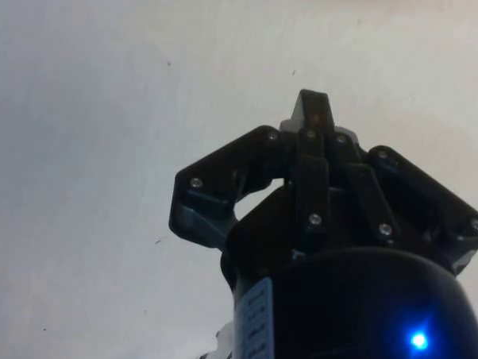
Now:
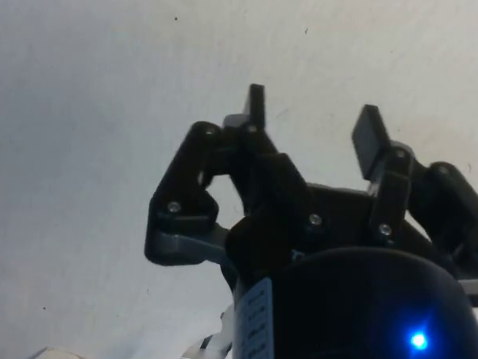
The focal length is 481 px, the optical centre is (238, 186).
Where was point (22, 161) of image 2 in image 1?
[23, 191]
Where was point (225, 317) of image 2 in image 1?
[220, 335]
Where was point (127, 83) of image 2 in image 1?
[125, 119]
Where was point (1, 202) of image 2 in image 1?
[3, 229]
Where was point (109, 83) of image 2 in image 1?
[108, 119]
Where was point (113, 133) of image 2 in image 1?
[112, 165]
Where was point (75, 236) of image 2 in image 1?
[74, 260]
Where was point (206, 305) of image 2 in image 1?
[202, 325]
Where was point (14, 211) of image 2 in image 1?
[15, 237]
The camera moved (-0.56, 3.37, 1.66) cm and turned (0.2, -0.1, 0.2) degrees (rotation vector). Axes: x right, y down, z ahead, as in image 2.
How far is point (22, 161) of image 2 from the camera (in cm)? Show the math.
Match in image 1: (23, 191)
Lens distortion: small
Corrected for the turn = (23, 191) rotated by (-0.2, 0.1, -0.2) degrees = (24, 193)
Parallax in y = 193 - 161 = 32 px
Pixels from centre = 193 - 186 = 7 px
Depth = (focal length · move down - pixels from centre · move ahead) / parallax = (481 · 3.37 - 7 · 1.66) / 32 = (1620.97 - 11.62) / 32 = 1609.35 / 32 = 50.3 cm
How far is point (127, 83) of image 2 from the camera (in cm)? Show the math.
Match in image 1: (125, 119)
Lens distortion: small
Corrected for the turn = (125, 119) rotated by (-0.2, 0.1, -0.2) degrees = (126, 121)
Parallax in y = 121 - 83 = 38 px
Pixels from centre = 121 - 186 = -65 px
Depth = (focal length · move down - pixels from centre · move ahead) / parallax = (481 · 3.37 - (-65) · 1.66) / 38 = (1620.97 - (-107.9)) / 38 = 1728.87 / 38 = 45.5 cm
